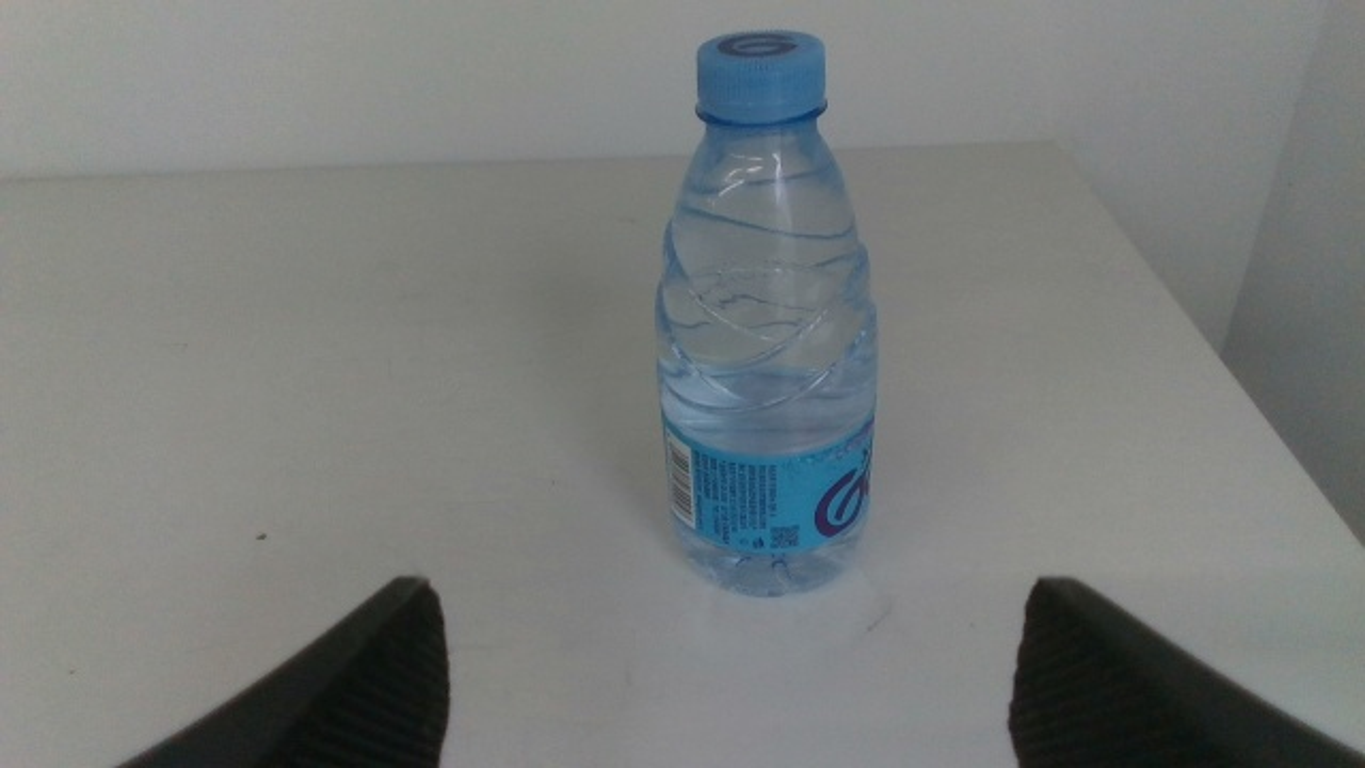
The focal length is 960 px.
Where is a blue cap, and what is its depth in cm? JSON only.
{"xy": [760, 67], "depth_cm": 22.2}
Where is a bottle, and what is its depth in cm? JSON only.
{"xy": [764, 312], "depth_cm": 24.9}
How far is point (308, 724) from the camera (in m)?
0.083
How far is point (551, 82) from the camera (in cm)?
58.6
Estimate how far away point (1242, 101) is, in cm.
59.0
